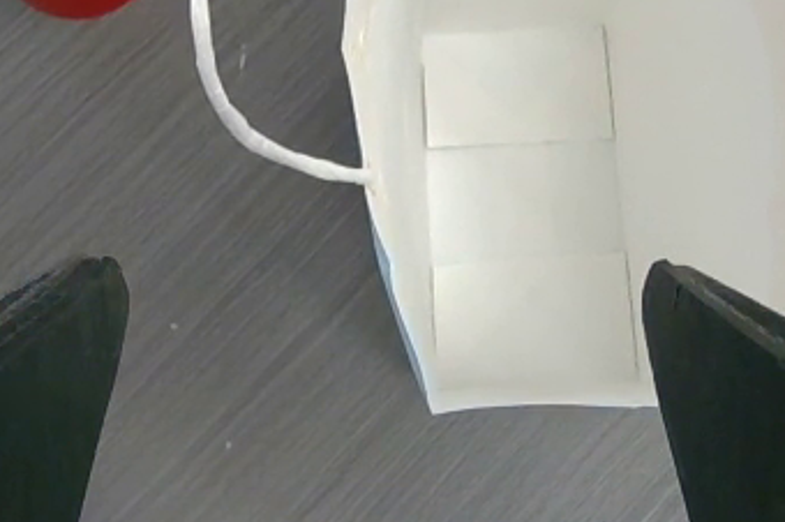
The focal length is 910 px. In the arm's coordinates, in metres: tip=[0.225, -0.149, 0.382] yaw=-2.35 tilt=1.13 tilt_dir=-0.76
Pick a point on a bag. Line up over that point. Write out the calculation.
Bag: at (596, 45)
Spot straight below the gripper: (426, 360)
Gap right in the image ≈ 0.104 m
Gap up in the image ≈ 0.181 m
Image right, in the arm's axes = (cos(yaw), sin(yaw)) = (cos(-2.35), sin(-2.35)) = (-0.703, -0.711)
Image up, in the arm's axes = (-sin(yaw), cos(yaw)) = (0.711, -0.703)
Move = gap right × image right + gap up × image up = 0.104 × (-0.703, -0.711) + 0.181 × (0.711, -0.703) = (0.056, -0.201) m
Goal = tip + move = (0.225, -0.149) + (0.056, -0.201) = (0.281, -0.350) m
Distance to move = √(0.056² + (-0.201)²) = 0.209 m
Lined up before the move (within 0.02 m)? 0.209 ≥ 0.02, so no
